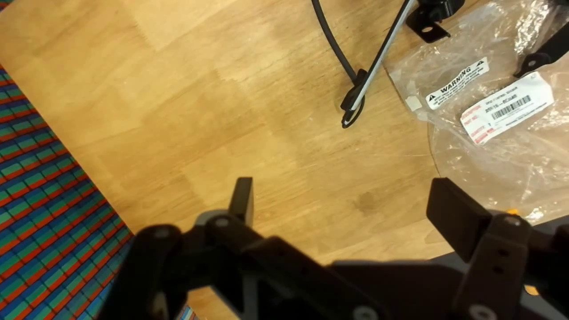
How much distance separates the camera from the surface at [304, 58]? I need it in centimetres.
about 41.9 centimetres

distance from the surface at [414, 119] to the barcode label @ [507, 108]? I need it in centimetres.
about 10.9 centimetres

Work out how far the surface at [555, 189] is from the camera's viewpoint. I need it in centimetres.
about 43.4 centimetres

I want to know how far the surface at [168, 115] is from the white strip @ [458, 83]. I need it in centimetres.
about 39.1 centimetres

